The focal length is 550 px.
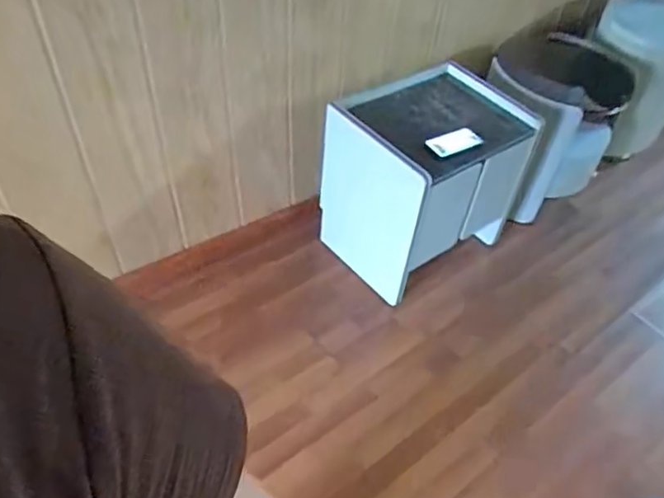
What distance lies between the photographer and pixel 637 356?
159.8 cm

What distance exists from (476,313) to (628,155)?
1.09 metres

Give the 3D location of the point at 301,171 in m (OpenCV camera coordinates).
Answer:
(-0.088, -0.233, 1.777)

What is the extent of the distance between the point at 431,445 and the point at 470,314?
1.518 feet

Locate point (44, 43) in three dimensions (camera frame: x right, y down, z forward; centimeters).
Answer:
(-54.6, -38.6, 116.3)

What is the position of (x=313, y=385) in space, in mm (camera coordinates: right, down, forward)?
(-48, 387, 1530)

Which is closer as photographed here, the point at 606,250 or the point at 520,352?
the point at 520,352

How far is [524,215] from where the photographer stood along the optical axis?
6.421 feet

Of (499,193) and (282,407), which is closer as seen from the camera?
(282,407)

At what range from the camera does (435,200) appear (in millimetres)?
1446

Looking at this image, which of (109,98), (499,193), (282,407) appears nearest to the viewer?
(109,98)

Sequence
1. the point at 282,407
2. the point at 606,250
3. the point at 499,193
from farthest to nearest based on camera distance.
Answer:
the point at 606,250
the point at 499,193
the point at 282,407

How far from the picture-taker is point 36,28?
114.8 centimetres

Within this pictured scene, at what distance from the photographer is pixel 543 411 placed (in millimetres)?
1469

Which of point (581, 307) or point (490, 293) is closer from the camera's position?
point (581, 307)

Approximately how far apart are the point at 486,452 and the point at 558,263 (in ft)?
2.46

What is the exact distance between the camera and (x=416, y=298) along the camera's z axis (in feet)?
5.71

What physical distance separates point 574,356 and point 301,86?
3.630 feet

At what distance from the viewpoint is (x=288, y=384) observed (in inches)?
60.87

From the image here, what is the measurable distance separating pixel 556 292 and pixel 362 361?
27.64 inches

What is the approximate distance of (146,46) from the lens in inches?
51.75

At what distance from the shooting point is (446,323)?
1663 millimetres

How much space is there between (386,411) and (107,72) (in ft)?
3.38
